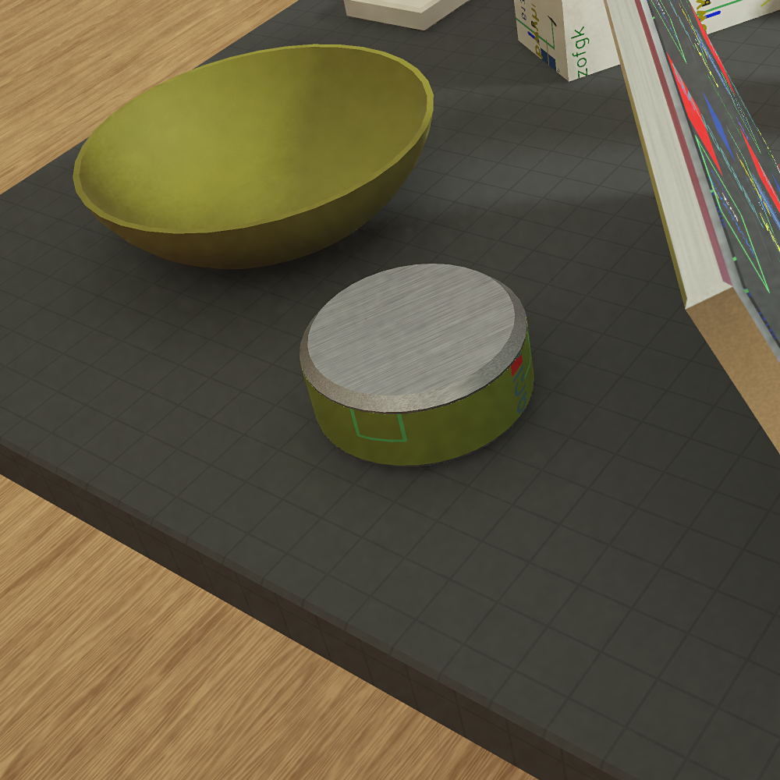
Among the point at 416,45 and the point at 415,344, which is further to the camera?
the point at 416,45

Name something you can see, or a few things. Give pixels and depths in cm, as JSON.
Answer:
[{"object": "can", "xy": [418, 365], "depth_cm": 41.0}]

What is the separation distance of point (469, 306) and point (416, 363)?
0.035m

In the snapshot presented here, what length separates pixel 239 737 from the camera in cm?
126.6

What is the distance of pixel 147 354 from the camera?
504 mm

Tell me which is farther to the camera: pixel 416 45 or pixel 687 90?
pixel 416 45

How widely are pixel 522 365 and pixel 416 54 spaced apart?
1.056 feet

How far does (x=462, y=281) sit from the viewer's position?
0.444 m

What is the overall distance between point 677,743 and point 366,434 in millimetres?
150

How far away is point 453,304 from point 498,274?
7.5cm

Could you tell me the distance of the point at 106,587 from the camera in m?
1.467

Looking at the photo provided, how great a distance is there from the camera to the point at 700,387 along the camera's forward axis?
0.428 metres

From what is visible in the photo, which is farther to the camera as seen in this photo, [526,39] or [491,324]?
[526,39]

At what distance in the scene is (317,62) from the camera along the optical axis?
0.598m

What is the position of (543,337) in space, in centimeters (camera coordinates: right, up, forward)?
(6.1, 2.1, 46.5)

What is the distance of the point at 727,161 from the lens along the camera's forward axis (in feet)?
0.890

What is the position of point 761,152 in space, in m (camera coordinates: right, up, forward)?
(0.136, 0.087, 0.429)

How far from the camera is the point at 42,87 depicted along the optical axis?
267.6 centimetres
